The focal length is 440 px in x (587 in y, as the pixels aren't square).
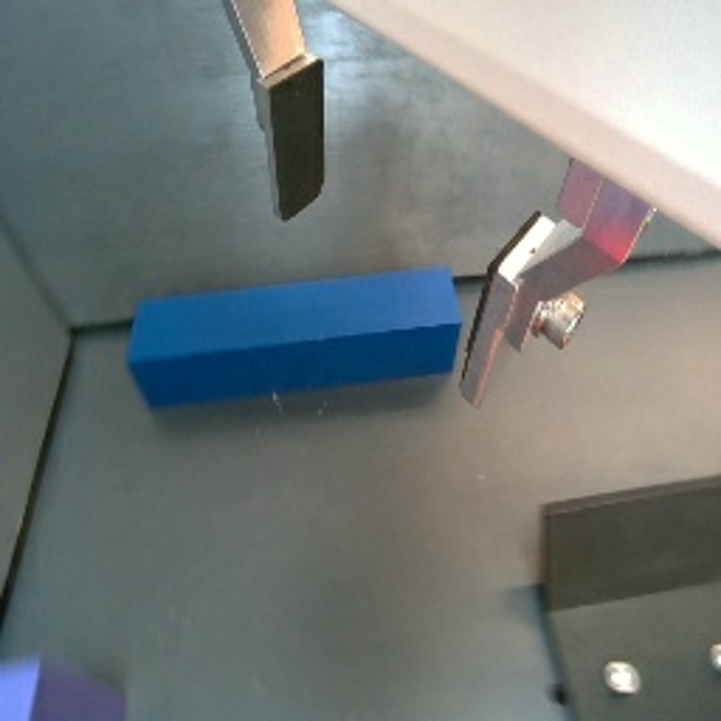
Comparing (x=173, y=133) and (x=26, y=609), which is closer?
(x=26, y=609)

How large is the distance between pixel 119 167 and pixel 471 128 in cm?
24.4

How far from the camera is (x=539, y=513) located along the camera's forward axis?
24.4cm

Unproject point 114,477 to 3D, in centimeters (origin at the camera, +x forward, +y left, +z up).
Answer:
(26.2, 14.2, -5.1)

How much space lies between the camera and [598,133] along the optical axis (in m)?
0.061

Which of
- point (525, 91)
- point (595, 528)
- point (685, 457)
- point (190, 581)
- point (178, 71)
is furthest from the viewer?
point (178, 71)

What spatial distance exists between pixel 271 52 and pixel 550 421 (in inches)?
8.67

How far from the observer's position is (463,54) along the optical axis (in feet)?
0.230

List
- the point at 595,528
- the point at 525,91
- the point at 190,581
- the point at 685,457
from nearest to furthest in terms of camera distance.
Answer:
1. the point at 525,91
2. the point at 595,528
3. the point at 190,581
4. the point at 685,457

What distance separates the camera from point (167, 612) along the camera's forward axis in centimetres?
22.4

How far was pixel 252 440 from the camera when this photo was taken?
0.889 ft

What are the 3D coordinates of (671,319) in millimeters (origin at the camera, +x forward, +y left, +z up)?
(307, -225, 23)

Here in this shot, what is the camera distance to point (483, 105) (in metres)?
0.305

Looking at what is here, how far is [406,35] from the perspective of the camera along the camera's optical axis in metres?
0.073

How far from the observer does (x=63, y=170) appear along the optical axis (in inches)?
11.75

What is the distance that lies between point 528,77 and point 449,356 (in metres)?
0.220

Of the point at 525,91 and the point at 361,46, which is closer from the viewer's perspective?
the point at 525,91

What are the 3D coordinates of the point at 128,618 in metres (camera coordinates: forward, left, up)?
(0.224, 0.115, -0.098)

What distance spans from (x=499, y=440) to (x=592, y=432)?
0.188ft

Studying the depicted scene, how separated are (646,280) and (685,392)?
7.7 cm

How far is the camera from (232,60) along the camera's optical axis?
0.973 feet

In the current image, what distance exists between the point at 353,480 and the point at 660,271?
263mm

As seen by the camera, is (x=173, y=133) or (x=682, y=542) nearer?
(x=682, y=542)
